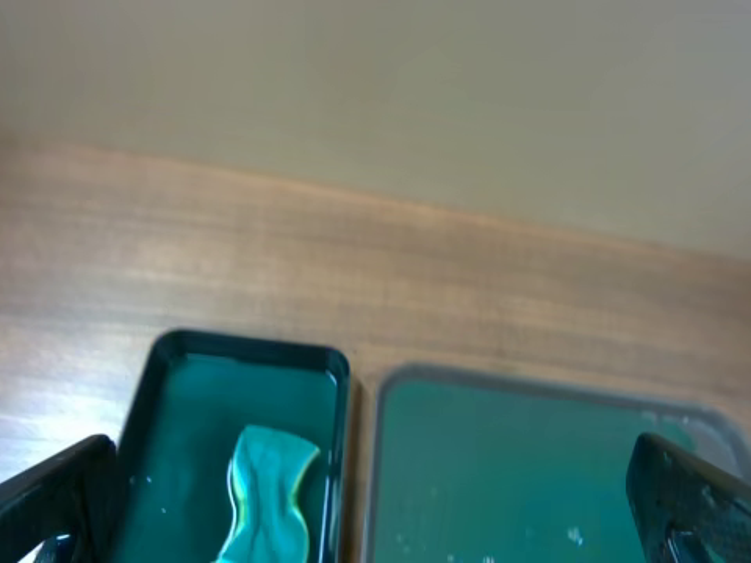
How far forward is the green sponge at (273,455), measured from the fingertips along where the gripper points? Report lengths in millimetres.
248 mm
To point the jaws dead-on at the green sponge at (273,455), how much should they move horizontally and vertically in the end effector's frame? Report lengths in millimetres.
left by 88 mm, down by 247 mm
